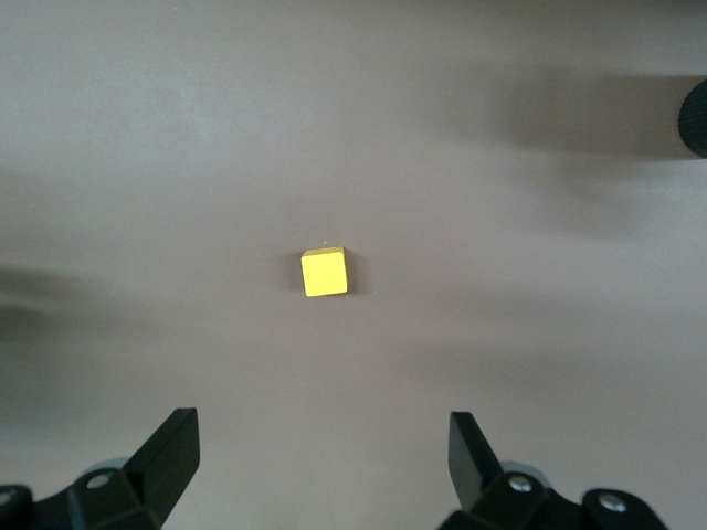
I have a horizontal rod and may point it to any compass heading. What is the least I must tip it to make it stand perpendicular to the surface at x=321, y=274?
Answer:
Approx. 89°
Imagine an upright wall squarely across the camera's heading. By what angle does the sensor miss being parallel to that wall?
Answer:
Approx. 79°
